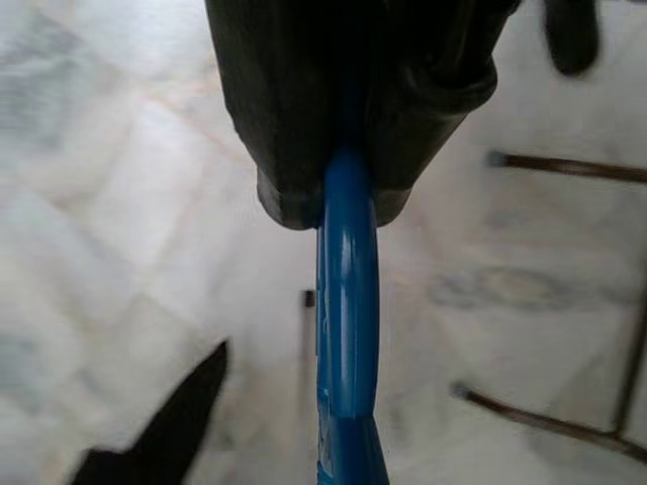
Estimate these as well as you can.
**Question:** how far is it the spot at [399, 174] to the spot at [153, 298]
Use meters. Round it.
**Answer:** Roughly 0.68m.

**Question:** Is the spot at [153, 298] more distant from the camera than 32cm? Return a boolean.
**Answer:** true

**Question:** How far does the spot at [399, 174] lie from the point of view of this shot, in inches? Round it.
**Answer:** Close to 3in.

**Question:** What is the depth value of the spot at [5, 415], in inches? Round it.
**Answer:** About 32in from the camera.

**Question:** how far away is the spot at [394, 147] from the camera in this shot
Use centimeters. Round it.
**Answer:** Estimated at 7cm.

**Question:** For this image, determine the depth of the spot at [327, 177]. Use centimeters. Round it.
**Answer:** The spot at [327, 177] sits about 7cm away.

